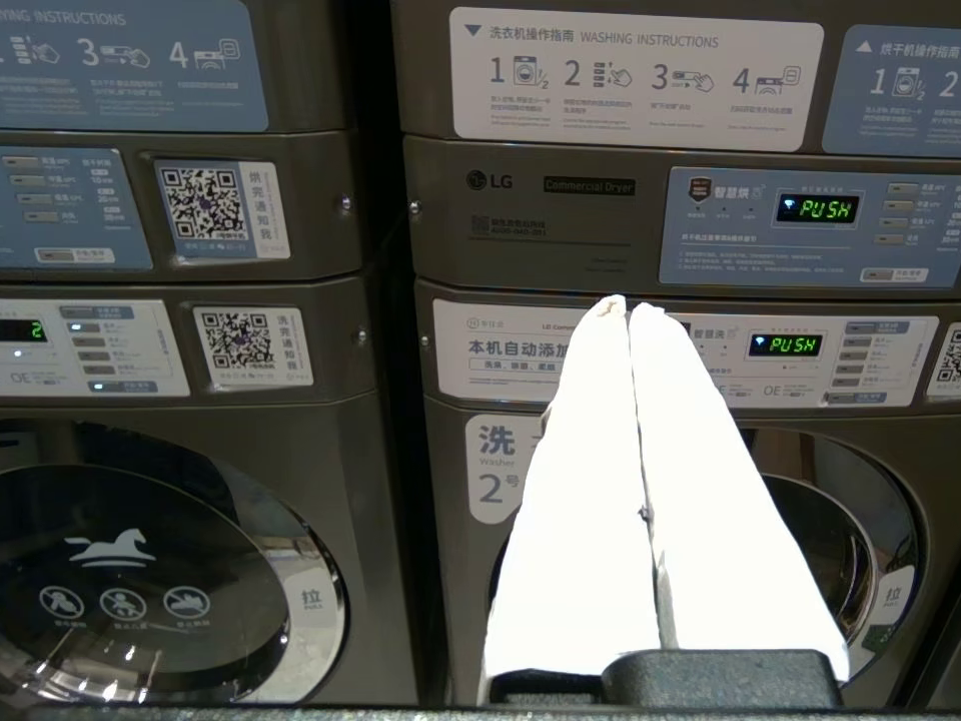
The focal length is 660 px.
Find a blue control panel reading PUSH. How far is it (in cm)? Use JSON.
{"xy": [769, 228], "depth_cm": 57.1}
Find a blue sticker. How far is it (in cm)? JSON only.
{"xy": [947, 93], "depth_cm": 52.3}
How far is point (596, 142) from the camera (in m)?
0.534
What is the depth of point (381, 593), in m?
0.836
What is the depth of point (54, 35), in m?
0.484
